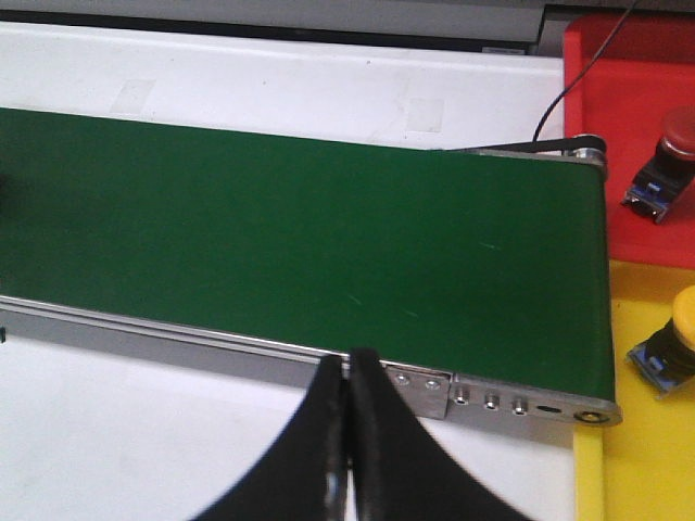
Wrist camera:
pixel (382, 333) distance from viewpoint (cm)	28.0
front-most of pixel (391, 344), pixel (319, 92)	pixel (391, 344)
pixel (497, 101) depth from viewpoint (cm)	46.2
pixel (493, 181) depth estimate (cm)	32.7
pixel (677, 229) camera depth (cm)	37.4
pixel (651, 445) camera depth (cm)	30.2
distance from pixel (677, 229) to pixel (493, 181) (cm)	15.0
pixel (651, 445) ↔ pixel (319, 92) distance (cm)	36.9
